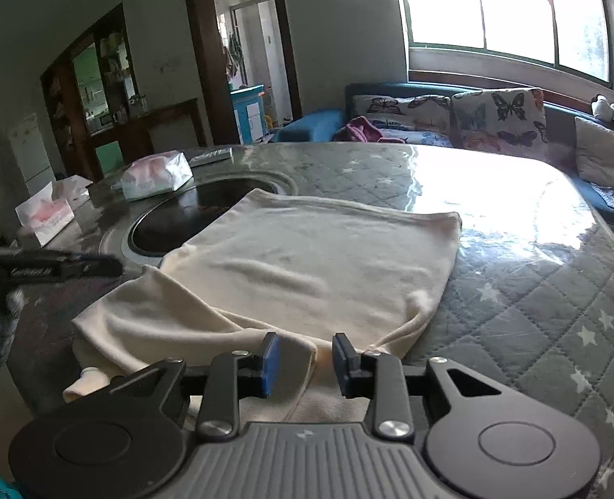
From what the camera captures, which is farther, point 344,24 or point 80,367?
point 344,24

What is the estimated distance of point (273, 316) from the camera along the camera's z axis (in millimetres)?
228

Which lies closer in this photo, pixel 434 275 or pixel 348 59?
pixel 434 275

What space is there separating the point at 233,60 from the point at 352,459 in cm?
412.0

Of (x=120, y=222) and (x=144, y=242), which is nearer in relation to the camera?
(x=144, y=242)

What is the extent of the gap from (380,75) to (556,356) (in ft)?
6.644

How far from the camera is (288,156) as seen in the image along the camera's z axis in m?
0.596

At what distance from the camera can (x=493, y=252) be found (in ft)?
0.870

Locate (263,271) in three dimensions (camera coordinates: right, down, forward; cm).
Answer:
(-3.9, 2.0, 27.3)

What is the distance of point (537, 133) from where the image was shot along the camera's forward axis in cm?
130.2

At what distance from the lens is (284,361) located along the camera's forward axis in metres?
0.157

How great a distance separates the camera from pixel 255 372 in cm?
9.4

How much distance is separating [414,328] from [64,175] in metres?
5.067

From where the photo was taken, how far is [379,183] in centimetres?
42.8

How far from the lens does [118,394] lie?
0.196 ft

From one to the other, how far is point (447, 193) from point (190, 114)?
2.499 metres

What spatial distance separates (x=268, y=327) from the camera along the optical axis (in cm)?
21.7

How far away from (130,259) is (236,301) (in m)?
0.204

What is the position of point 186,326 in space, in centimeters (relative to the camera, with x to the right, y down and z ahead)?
(-9.4, 5.9, 21.9)

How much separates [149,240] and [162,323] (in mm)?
207

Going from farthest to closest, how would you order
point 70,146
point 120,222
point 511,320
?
point 70,146, point 120,222, point 511,320

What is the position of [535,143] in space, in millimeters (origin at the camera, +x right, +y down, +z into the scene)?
(1320, -641, 1324)

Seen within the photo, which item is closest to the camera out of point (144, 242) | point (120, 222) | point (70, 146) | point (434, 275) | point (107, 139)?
point (434, 275)
